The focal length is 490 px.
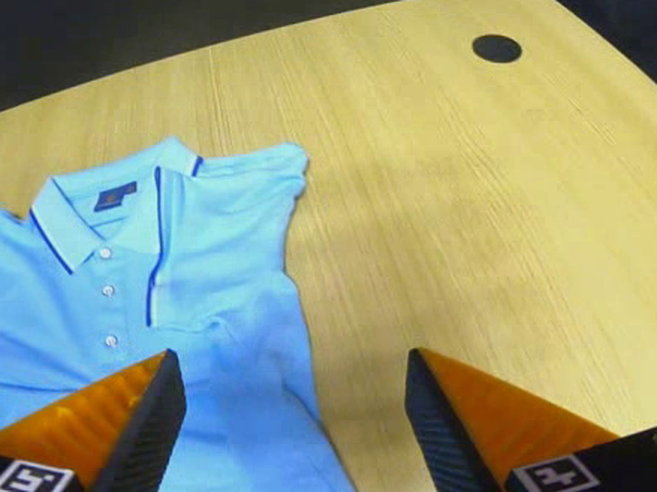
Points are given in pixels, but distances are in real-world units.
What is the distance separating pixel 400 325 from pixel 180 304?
0.142 meters

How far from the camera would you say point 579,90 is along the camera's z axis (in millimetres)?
389

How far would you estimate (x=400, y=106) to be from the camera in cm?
40.5

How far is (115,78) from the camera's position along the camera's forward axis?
19.44 inches

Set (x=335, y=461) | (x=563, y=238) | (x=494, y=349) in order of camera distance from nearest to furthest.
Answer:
(x=335, y=461), (x=494, y=349), (x=563, y=238)

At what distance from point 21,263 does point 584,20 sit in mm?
732

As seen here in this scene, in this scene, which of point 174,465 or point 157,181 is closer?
point 174,465

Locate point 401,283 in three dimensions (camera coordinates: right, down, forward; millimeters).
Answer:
(48, 29, 310)

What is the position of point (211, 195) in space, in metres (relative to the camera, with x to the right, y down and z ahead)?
(-0.090, -0.043, 0.362)

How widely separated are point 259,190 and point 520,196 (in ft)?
0.641

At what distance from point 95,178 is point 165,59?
0.206 m

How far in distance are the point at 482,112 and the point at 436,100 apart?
0.044 metres

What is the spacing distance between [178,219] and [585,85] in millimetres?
393

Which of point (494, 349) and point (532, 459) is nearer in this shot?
point (532, 459)

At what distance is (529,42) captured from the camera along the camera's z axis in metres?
0.438

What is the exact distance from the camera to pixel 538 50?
16.85 inches

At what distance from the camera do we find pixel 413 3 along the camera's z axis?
19.74 inches

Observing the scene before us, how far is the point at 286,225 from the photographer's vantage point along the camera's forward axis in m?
0.345

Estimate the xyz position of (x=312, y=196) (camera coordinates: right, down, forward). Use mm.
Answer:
(-12, -42, 360)

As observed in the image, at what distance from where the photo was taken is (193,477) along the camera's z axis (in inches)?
9.65

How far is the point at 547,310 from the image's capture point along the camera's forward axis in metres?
0.284

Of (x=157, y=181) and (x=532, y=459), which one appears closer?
(x=532, y=459)

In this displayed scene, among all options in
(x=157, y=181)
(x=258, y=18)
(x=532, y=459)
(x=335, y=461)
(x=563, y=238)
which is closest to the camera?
(x=532, y=459)
